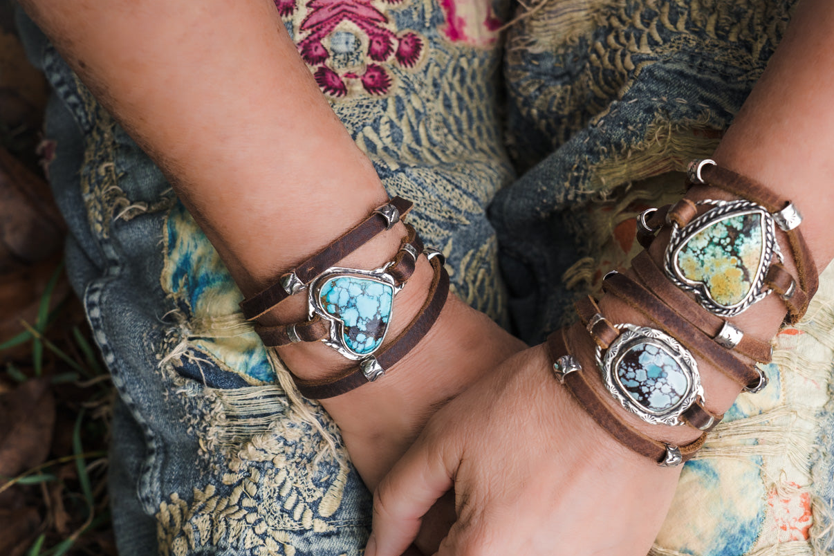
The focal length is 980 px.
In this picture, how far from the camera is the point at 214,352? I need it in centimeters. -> 39 centimeters
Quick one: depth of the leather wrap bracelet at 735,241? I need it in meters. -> 0.33 meters
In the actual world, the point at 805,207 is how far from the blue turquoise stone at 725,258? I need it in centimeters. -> 4 centimeters
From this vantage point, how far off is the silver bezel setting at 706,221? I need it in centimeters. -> 34 centimeters
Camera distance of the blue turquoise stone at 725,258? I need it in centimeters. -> 33 centimeters
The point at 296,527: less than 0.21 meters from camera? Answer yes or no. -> no
